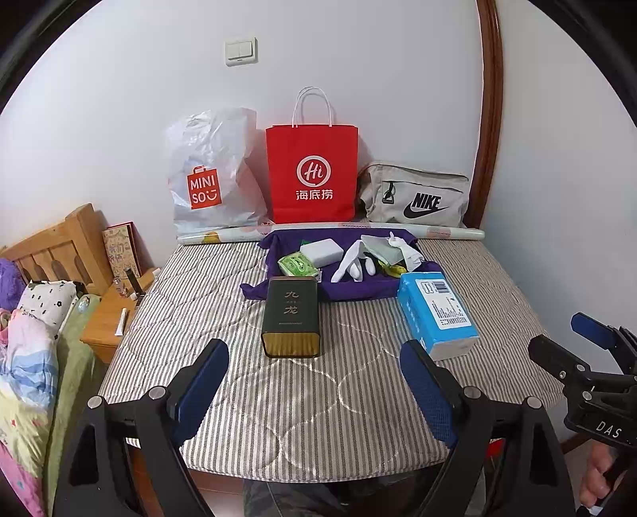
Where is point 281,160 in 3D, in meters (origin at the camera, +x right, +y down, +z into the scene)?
(-0.083, -0.289, 0.558)

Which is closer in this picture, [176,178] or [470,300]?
[470,300]

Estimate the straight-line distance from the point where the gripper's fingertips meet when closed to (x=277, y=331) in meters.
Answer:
0.19

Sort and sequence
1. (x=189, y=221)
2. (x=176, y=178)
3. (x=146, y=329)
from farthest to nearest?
(x=189, y=221) → (x=176, y=178) → (x=146, y=329)

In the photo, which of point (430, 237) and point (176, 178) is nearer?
point (176, 178)

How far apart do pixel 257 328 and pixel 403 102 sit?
28.85 inches

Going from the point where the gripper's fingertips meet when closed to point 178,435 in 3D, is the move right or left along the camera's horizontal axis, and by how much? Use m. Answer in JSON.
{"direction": "left", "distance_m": 0.043}

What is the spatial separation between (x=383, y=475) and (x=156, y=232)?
3.084ft

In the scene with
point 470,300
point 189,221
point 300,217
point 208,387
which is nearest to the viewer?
point 208,387

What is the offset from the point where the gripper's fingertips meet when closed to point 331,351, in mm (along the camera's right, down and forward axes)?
(25, 81, 232)

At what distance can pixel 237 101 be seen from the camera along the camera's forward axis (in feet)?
1.75

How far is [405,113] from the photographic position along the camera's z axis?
1.923ft

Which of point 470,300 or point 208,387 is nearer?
point 208,387

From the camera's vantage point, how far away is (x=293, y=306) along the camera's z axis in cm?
35.0

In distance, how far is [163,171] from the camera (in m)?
0.62

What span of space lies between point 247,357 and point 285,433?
5.21 inches

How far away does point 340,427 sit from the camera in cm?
26.8

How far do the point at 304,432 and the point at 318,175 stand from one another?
559 millimetres

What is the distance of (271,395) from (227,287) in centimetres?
25.3

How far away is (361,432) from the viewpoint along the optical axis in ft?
0.86

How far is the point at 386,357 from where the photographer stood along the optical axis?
35.0cm

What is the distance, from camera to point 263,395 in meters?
0.30

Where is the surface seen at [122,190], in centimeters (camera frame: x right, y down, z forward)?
(-68.3, -30.4, 62.8)

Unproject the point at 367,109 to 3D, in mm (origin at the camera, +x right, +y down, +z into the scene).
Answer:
(154, -488, 580)

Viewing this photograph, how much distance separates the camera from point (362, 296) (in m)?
0.44

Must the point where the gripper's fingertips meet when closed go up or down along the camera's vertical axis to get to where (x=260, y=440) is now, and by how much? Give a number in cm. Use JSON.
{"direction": "down", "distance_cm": 17.1}
